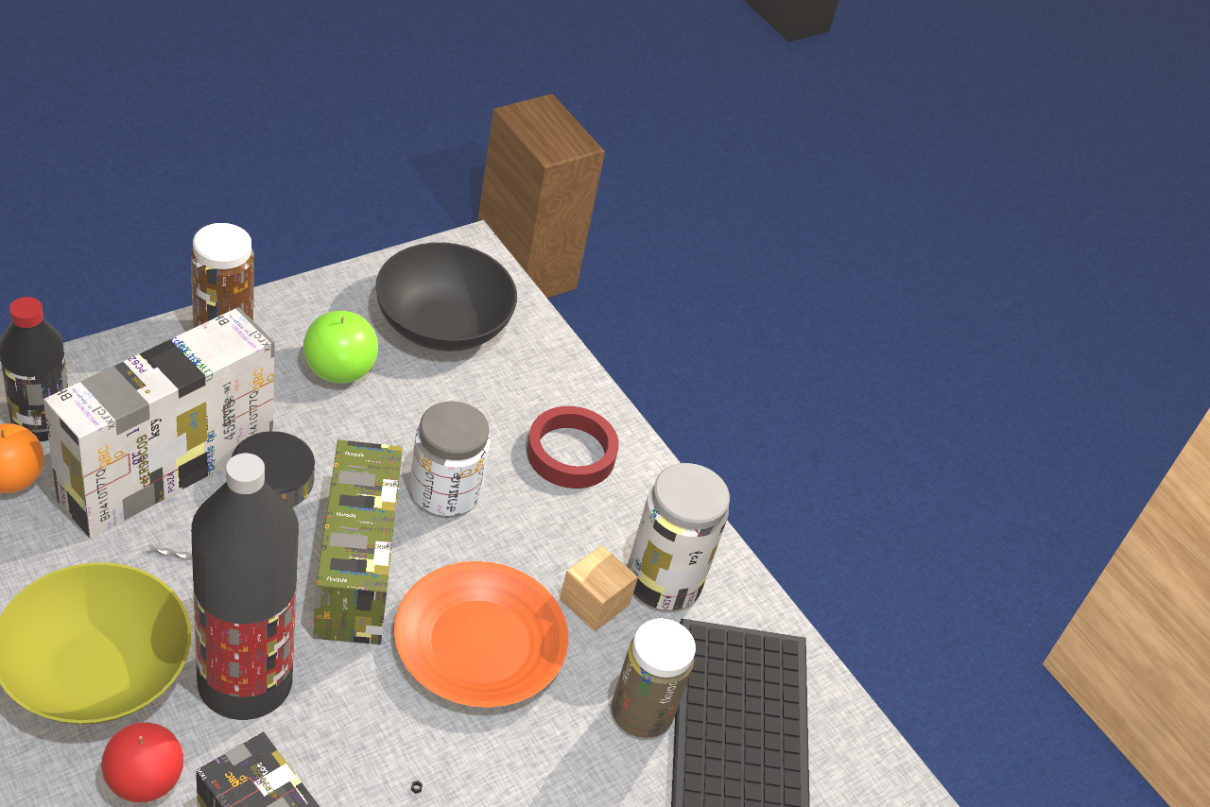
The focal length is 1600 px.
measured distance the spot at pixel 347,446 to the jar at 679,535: 0.35 meters.
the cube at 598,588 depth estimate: 1.58 meters.
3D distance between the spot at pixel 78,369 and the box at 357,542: 0.43 meters.
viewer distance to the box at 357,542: 1.52 meters.
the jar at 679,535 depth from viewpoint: 1.55 meters.
